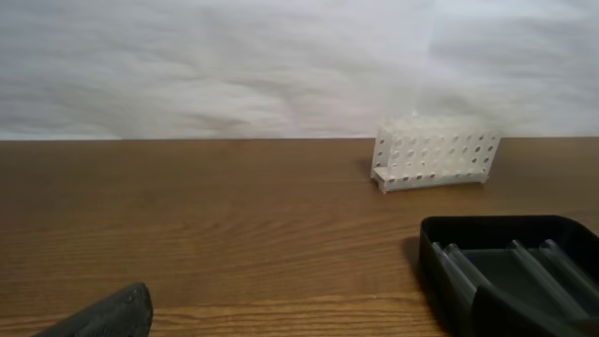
gripper pushed 3 inches where it points... still short of the test tube at (573, 310)?
Answer:
Yes.
What up/down adjustment of the end effector, in its own frame, centers it on the test tube at (573, 310)? Tell me briefly.
Answer:
6.5 inches down.
For alignment with the test tube at (573, 310), what lateral step should the arm take? Tell me briefly.
Answer:
Best guess: 9.5 inches to the right.
